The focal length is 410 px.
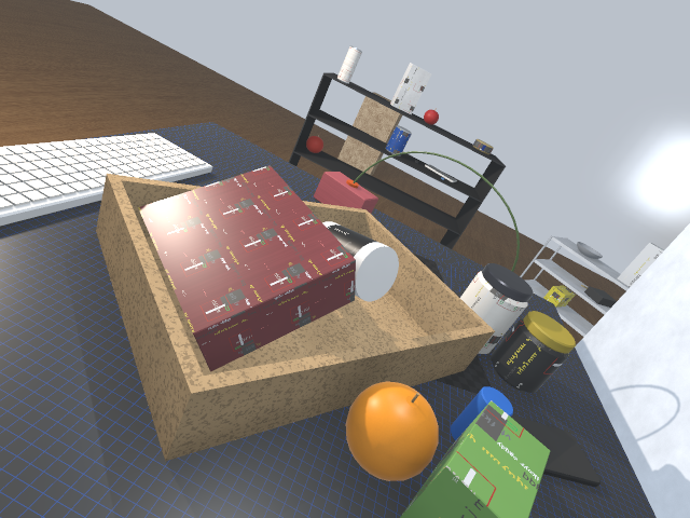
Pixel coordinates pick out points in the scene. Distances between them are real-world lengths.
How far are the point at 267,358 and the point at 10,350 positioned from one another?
0.691 feet

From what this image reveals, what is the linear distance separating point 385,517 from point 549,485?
0.227 metres

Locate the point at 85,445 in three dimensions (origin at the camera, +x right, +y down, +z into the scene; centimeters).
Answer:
(-18.0, 12.9, 28.6)

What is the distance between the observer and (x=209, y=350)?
0.358 meters

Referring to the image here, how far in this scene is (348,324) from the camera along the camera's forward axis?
536 millimetres

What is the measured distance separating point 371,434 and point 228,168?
0.618 meters

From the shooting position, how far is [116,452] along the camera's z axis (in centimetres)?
29.0

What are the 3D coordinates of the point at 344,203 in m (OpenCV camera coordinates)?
(-0.001, -0.112, 0.832)

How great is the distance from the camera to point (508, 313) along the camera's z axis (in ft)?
1.897

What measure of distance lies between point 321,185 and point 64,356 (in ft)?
1.959

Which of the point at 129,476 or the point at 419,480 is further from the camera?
the point at 419,480

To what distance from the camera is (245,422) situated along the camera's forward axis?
328mm

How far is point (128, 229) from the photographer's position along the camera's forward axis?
38.2 cm

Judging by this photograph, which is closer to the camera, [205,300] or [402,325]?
[205,300]

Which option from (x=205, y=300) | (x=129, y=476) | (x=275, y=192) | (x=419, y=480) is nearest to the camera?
(x=129, y=476)

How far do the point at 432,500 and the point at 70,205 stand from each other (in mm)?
497

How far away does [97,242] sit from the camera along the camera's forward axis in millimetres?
464

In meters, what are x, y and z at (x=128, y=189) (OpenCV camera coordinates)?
(-0.241, -0.077, 0.458)

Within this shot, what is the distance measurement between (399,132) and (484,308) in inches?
51.30

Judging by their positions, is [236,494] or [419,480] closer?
[236,494]

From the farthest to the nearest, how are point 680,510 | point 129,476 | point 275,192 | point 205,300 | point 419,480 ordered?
1. point 680,510
2. point 275,192
3. point 419,480
4. point 205,300
5. point 129,476

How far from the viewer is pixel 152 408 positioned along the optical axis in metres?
0.322

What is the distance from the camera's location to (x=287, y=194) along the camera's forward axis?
46.8cm
